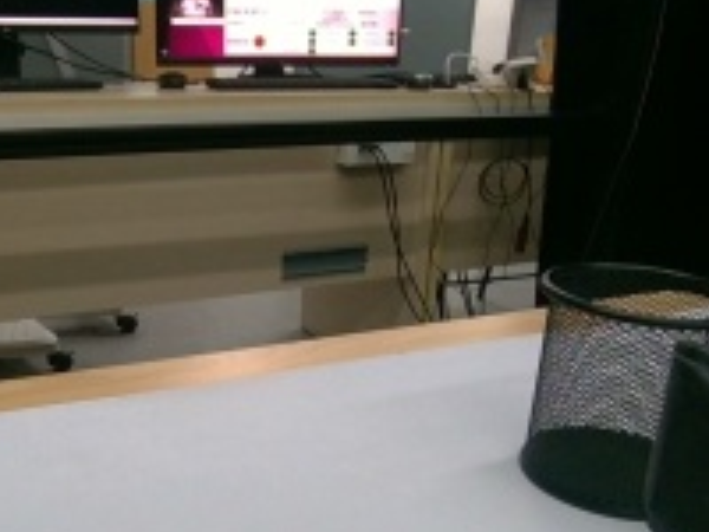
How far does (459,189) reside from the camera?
1.829 metres

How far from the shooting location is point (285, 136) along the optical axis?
4.174 feet

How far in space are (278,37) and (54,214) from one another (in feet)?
2.446

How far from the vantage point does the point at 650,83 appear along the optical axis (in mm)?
1461

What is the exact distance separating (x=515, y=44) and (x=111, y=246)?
242.5 centimetres

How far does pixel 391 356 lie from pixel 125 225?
1.051 meters

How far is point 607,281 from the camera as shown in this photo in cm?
41.5

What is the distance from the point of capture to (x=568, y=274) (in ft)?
1.342

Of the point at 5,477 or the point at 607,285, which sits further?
the point at 607,285

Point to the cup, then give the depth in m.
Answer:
(632, 381), 0.358 m

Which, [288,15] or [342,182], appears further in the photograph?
[288,15]

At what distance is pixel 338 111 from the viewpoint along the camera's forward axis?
1.536 meters

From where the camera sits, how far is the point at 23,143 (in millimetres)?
1039

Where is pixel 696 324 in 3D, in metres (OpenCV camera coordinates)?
(0.138, 0.025, 0.350)

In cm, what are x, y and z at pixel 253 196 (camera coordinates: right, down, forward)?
(-21.2, -14.3, 159.8)

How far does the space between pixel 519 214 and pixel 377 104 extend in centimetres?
52.1

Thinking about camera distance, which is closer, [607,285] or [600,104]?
[607,285]

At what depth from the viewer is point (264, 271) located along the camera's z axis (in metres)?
1.667
